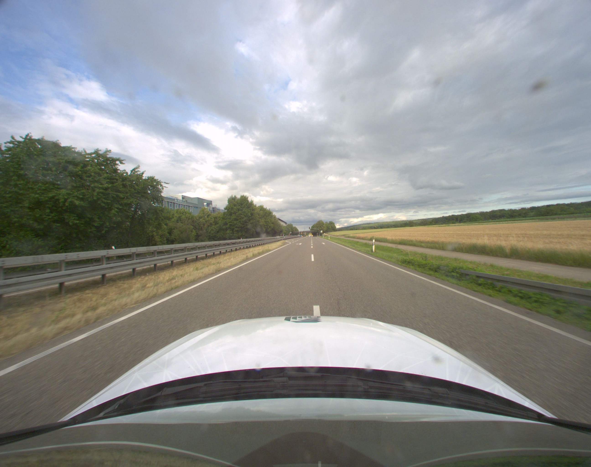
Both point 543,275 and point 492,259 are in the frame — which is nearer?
point 543,275

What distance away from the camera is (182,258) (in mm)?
12192

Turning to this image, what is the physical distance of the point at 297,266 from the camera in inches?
402

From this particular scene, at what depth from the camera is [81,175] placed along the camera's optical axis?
1733cm

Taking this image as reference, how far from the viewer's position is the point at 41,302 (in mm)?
5767

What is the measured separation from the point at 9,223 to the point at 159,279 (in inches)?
755

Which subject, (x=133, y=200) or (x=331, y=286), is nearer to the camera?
(x=331, y=286)

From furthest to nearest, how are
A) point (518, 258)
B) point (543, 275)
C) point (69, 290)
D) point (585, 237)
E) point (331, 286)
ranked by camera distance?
point (585, 237) > point (518, 258) > point (543, 275) > point (69, 290) > point (331, 286)

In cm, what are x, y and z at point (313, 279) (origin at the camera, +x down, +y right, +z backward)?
(154, 45, -732)

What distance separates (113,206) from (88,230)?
2.62 meters

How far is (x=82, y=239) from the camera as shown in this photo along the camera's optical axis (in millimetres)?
20280

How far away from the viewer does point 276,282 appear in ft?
22.4

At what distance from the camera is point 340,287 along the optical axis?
6224mm

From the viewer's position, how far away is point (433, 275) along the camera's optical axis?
7564 mm

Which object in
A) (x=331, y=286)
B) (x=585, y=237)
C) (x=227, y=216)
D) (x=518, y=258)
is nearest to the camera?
(x=331, y=286)

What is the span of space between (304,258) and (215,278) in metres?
6.83

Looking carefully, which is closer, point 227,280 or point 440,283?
point 440,283

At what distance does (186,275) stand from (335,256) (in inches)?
349

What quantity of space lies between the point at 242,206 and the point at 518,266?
54428 millimetres

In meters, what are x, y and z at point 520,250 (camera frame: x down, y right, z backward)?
(1.18, 14.29, -14.29)

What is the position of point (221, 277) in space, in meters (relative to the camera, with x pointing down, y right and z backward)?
(1.58, -2.74, -7.81)

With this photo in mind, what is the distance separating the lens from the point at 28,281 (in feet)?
18.0

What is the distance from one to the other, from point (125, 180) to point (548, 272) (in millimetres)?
31809
